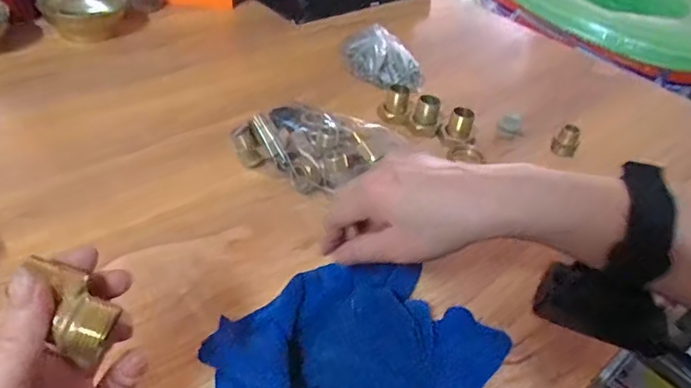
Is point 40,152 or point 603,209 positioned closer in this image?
point 603,209

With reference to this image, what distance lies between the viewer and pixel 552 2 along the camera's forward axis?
3.013ft

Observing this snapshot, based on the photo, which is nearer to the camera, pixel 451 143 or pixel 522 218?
pixel 522 218

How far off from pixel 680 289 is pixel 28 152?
0.567 meters

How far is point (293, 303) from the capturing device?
1.115ft

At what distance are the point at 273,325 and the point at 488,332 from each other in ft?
0.496

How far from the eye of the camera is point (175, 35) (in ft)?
2.338

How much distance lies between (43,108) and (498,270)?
0.531 m

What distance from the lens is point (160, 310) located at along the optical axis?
353mm

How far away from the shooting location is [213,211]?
17.51 inches

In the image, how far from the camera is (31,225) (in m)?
0.402

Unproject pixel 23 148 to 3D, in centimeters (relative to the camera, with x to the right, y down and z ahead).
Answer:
(-33.4, -4.7, 53.2)

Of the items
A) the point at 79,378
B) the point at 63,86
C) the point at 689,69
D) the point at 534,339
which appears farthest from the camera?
the point at 689,69

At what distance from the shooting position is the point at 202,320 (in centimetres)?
35.3

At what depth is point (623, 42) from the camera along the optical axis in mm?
852

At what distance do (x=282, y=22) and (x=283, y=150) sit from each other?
369mm

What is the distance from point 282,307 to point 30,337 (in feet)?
0.537

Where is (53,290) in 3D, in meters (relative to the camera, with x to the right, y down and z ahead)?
(-0.117, 0.039, 0.205)

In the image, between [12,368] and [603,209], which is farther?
[603,209]

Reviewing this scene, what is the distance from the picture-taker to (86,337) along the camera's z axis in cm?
20.6

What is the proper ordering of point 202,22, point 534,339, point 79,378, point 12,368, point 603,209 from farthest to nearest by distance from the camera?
point 202,22
point 534,339
point 603,209
point 79,378
point 12,368

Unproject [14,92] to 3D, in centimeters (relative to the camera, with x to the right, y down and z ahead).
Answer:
(-37.8, -11.6, 58.7)

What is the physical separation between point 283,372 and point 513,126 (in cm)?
38.7
